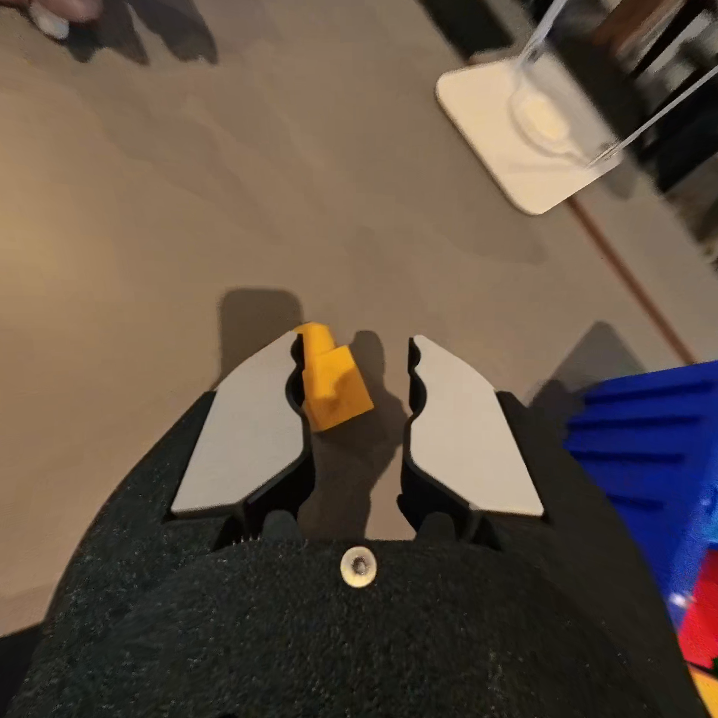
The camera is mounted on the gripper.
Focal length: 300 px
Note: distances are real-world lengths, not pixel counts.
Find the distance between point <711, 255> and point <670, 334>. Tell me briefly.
Roughly 2625 mm.

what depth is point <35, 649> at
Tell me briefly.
Looks like 125 mm.

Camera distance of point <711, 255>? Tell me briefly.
About 1949 mm from the camera.

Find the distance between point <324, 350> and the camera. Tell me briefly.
164 mm or so.

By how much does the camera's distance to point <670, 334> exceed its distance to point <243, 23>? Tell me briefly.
Roughly 77 mm farther from the camera.

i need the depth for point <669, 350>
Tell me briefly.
Approximately 310 mm.

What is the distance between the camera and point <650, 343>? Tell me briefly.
Maybe 303 mm.

